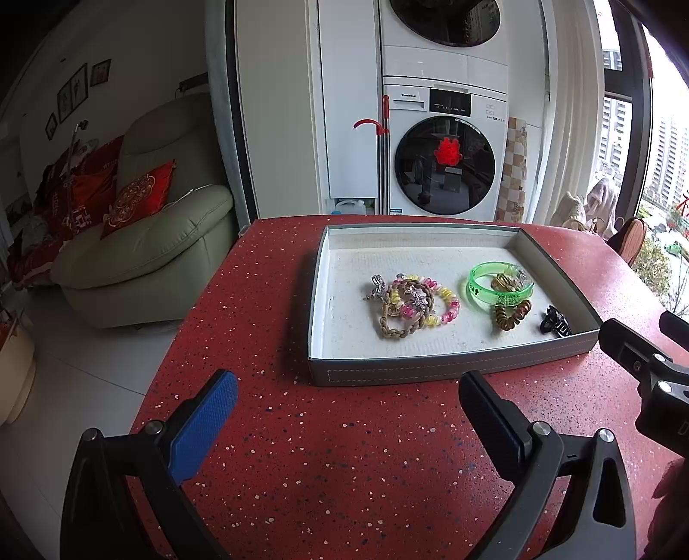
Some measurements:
[request] what depth is the point at (560, 263) at
No need to be exact.
[reply] 32 centimeters
[request] Please tell me the depth of the point at (258, 131) as seen from the camera. No need to be exact.
[reply] 79 centimeters
[request] Give me the range from the camera to the point at (528, 321). No need to be exact.
[reply] 23 centimeters
